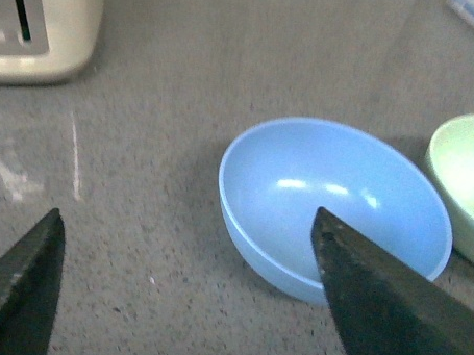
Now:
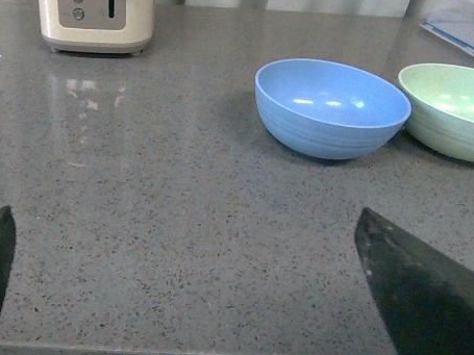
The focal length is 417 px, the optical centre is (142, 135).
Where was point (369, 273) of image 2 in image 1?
on the gripper
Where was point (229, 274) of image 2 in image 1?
out of view
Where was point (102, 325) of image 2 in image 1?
out of view
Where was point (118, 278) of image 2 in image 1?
out of view
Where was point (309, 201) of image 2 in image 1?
out of view
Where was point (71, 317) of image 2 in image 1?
out of view
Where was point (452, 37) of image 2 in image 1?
out of view
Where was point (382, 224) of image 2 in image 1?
on the gripper
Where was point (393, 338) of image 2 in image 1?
on the gripper
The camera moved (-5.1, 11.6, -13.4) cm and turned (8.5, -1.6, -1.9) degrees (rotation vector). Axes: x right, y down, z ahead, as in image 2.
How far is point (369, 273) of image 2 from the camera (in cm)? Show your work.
Match in image 1: it moves with the camera, so can't triangulate
Estimated depth ≈ 9.5 cm
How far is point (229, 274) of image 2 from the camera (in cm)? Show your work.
Match in image 1: out of view, so can't triangulate
Estimated depth ≈ 26.7 cm
